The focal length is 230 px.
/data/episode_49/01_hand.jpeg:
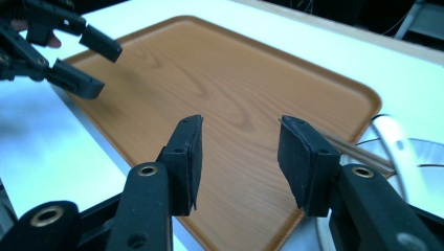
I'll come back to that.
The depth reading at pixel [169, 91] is 30 cm.
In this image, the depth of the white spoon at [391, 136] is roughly 13 cm.
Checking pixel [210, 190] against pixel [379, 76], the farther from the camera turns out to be pixel [379, 76].
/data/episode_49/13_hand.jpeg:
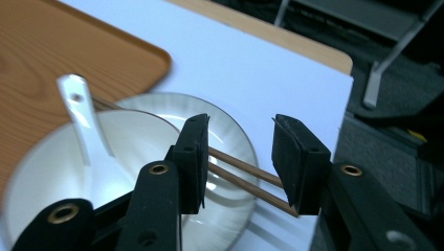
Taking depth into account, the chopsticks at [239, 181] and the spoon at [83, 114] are 13 cm apart.
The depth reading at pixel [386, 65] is 136 cm.
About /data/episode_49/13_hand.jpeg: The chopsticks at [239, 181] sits 20 cm from the camera.
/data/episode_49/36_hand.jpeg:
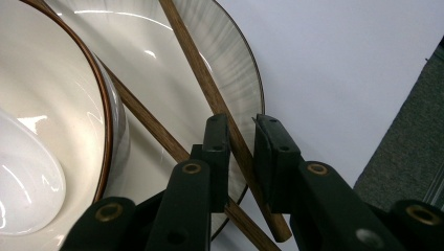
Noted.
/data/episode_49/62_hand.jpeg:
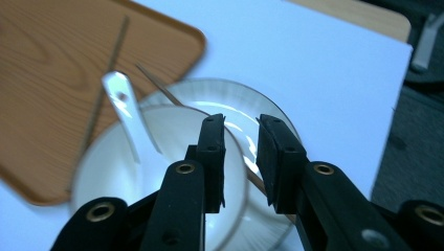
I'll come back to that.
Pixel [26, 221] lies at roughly 20 cm from the camera.
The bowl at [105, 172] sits 16 cm from the camera.
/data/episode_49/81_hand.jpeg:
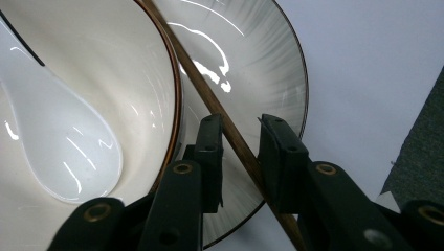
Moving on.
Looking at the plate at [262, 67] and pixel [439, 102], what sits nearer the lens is the plate at [262, 67].
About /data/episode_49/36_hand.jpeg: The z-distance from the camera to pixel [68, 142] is 12 cm.
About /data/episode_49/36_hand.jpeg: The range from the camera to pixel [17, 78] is 11 cm.
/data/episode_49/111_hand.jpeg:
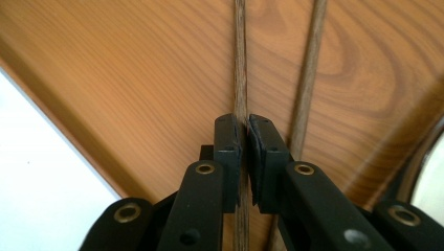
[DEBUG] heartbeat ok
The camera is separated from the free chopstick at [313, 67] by 12 cm.
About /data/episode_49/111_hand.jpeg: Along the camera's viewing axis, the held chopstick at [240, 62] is 12 cm out.
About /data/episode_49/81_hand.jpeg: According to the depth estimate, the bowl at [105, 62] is 12 cm from the camera.
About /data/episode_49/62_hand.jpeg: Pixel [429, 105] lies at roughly 101 cm from the camera.
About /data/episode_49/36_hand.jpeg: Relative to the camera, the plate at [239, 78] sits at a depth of 13 cm.
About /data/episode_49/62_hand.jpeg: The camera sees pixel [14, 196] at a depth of 21 cm.
